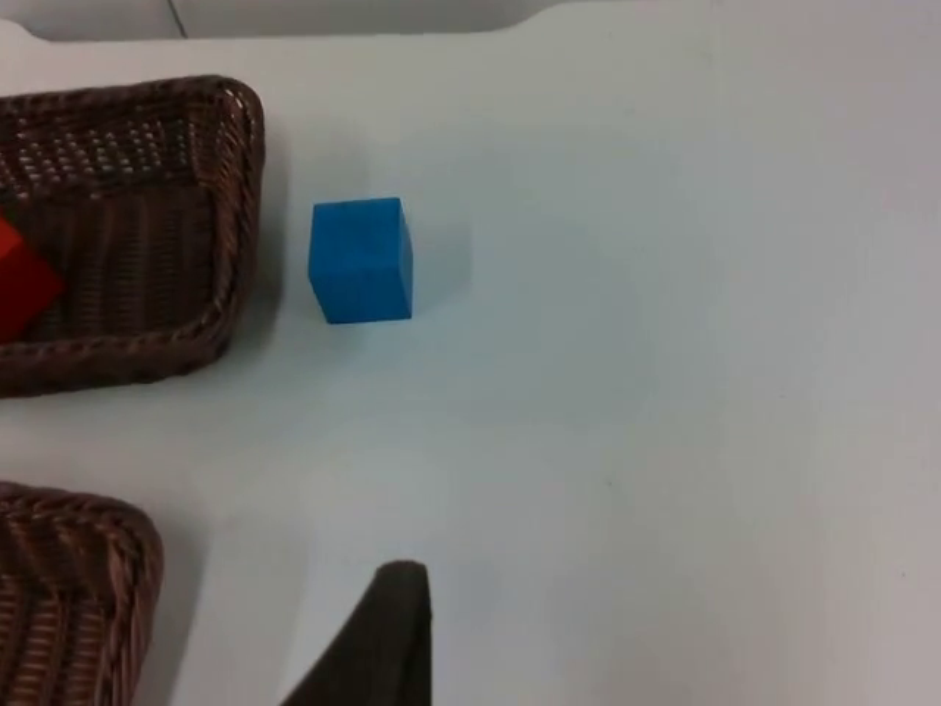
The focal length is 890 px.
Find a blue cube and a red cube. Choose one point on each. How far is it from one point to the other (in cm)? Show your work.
Blue cube: at (360, 246), depth ≈ 48.0 cm
Red cube: at (31, 286), depth ≈ 50.0 cm
Gap in the image plane ≈ 18.5 cm
Depth gap = 50.0 − 48.0 = 2.0 cm
Straight-line distance = √(gap in the image plane² + depth gap²) = √(18.5² + 2.0²) = 18.6 cm
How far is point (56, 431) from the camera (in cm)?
49.5
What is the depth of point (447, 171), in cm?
57.1
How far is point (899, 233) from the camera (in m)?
0.515
